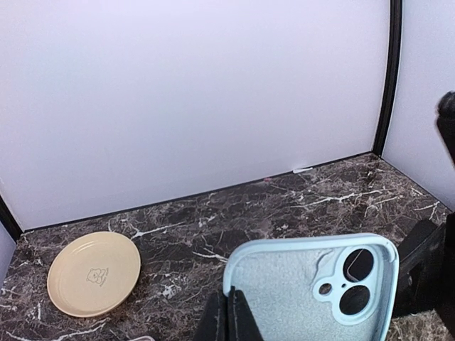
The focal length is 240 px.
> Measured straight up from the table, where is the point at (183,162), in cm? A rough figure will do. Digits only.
8
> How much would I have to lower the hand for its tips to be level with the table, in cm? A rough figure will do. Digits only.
27
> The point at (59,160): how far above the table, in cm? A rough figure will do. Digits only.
16
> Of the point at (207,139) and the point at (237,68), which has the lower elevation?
point at (207,139)
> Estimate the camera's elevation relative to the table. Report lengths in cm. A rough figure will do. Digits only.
37
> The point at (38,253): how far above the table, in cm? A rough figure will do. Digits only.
0
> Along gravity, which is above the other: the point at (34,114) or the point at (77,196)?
point at (34,114)
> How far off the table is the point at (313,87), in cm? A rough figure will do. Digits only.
22
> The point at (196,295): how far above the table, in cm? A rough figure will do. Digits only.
0
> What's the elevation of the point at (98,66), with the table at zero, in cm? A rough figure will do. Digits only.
34
